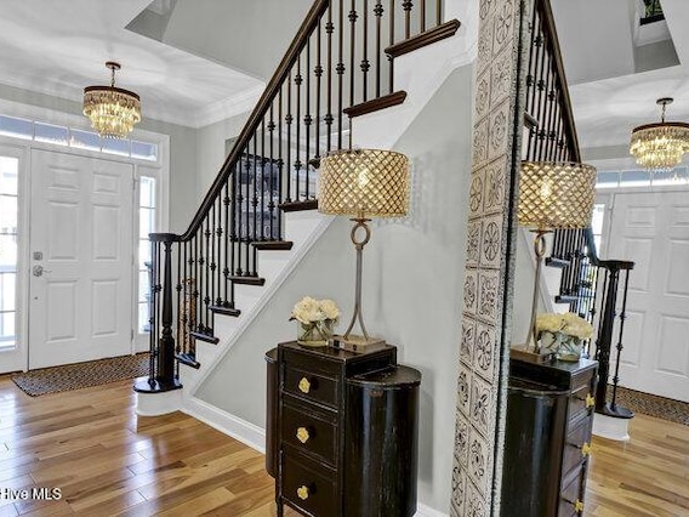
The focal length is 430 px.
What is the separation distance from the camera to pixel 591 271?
896 millimetres

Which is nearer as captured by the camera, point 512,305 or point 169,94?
point 512,305

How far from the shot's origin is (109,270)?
14.3ft

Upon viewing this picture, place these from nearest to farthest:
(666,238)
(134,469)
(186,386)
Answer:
(666,238) → (134,469) → (186,386)

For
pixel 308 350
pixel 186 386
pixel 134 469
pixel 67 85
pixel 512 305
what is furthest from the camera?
pixel 67 85

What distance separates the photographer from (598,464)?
94cm

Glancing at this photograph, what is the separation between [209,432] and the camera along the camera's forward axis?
280cm

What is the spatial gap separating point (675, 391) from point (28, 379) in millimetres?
4476

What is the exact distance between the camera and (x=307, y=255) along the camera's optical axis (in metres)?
2.31

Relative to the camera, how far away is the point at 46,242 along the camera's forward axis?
13.0 ft

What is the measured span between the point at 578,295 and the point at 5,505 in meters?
2.54

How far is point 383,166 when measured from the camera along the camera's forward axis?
5.21 feet

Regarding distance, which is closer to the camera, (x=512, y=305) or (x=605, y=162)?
(x=605, y=162)

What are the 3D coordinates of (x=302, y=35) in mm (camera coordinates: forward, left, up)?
(2296, 226, 1198)

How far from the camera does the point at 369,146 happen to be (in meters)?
2.01

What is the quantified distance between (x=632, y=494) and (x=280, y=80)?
233 centimetres

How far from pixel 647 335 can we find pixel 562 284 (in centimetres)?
19

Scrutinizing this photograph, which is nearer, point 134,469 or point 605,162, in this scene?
point 605,162

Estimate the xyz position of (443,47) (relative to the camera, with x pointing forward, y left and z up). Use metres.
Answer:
(1.72, -0.39, 0.84)

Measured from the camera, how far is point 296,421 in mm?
1760

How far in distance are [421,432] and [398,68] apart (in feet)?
5.19

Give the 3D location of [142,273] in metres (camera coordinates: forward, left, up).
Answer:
(4.61, 2.20, -0.17)

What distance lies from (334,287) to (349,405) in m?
0.72
